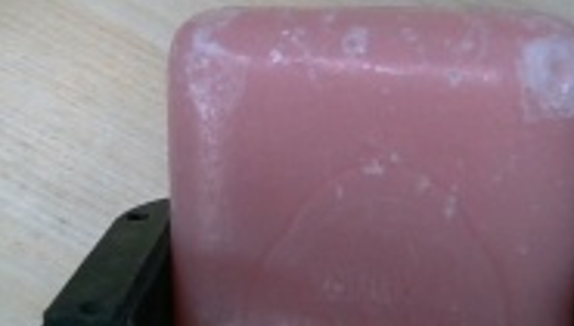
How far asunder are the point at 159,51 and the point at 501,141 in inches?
3.89

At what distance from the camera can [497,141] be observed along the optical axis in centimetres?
7.5

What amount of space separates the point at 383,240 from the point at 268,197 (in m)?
0.014

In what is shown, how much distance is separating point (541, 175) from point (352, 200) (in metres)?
0.022

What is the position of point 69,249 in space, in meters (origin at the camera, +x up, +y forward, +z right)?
(-0.021, 0.164, -0.052)

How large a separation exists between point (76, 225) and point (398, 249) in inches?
4.21

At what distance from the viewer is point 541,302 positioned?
78 mm

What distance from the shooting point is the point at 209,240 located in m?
0.080

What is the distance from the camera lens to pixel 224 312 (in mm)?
81

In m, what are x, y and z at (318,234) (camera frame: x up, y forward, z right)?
(-0.008, 0.078, 0.004)

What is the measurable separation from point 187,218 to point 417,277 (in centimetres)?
2.8

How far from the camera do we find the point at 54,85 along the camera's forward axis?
160 millimetres

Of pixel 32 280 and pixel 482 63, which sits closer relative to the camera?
pixel 482 63

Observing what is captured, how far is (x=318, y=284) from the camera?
0.258ft

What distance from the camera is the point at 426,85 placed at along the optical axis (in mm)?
75

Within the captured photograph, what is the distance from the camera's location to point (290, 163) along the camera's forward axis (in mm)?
78

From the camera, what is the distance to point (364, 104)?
76 millimetres

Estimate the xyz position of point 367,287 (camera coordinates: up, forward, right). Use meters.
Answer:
(-0.015, 0.078, 0.010)

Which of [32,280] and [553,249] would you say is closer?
[553,249]

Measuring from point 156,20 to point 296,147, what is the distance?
89mm
